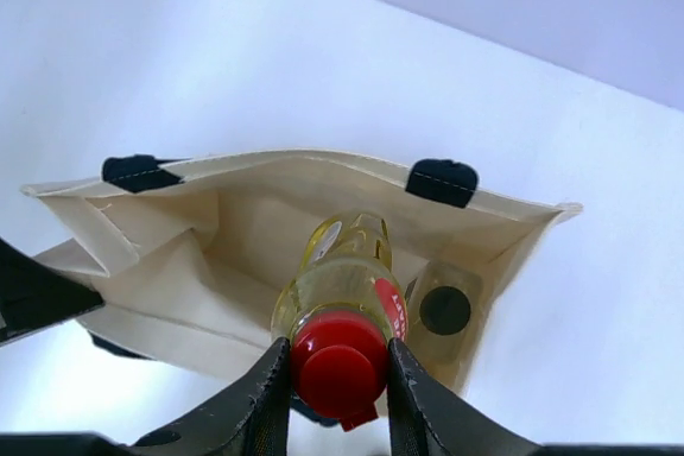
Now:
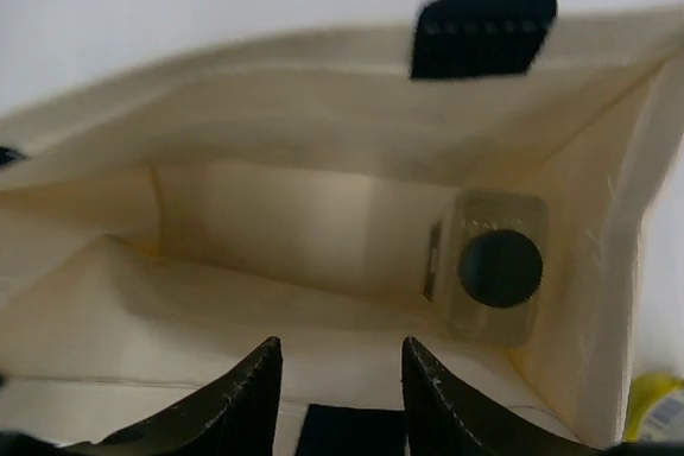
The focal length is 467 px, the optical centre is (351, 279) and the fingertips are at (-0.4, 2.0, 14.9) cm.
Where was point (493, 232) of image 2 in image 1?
[447, 288]
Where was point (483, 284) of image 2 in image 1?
[433, 318]
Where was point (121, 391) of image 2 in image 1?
[188, 331]
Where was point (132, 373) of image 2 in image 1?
[197, 321]
